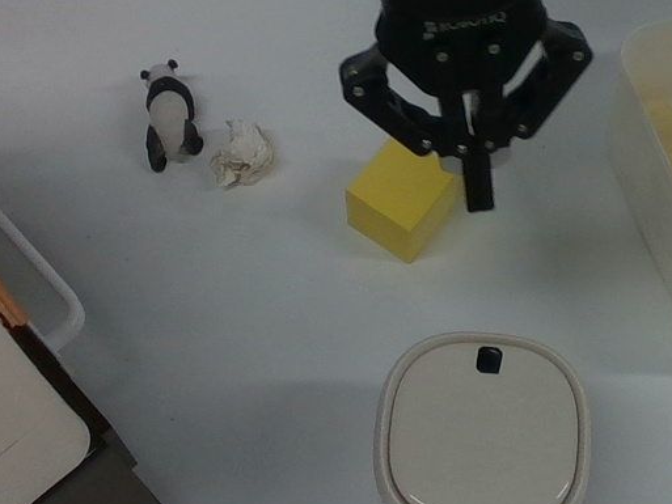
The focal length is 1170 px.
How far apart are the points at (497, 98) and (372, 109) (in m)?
0.062
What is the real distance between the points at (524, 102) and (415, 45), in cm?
7.8
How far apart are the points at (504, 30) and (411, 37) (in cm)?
4.5
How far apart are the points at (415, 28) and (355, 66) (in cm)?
3.9
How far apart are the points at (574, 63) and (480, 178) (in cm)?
8.0
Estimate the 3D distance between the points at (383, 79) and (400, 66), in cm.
1.5
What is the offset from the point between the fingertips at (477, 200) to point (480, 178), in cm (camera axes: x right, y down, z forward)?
0.1, -1.1, -2.2
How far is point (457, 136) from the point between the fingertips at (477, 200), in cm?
5.3
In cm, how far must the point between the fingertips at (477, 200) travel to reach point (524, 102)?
6.1
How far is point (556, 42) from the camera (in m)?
0.575
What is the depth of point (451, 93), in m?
0.571
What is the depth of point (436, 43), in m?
0.558
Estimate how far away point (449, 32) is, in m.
0.557
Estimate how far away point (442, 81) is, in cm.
56.6
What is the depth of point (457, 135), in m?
0.592
